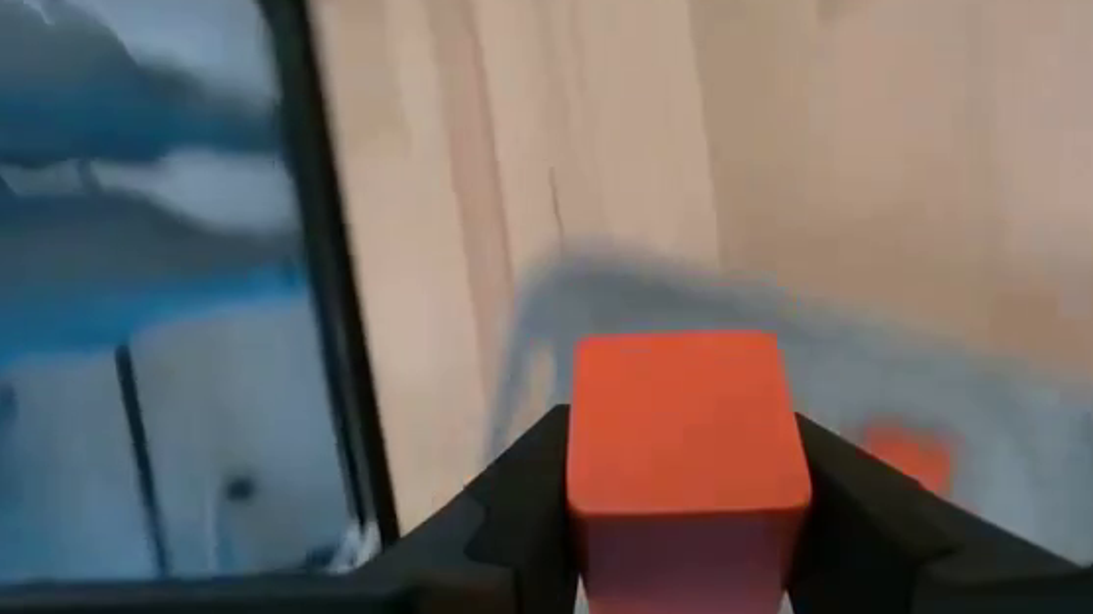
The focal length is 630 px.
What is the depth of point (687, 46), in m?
0.236
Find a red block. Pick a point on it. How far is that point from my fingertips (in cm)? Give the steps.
Where the fingertips would meet: pixel (679, 425), depth ≈ 10.9 cm
Red block: pixel (687, 446), depth ≈ 7.7 cm
Forward = object depth - fingertip depth = 7.7 - 10.9 = -3.2 cm
Right of the fingertips ≈ -0.2 cm
Down from the fingertips ≈ -0.3 cm
Distance = sqrt(forward^2 + right^2 + down^2) = sqrt((-3.2)^2 + (-0.2)^2 + (-0.3)^2) = 3.2 cm
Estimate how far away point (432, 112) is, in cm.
29.1
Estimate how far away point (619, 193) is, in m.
0.253
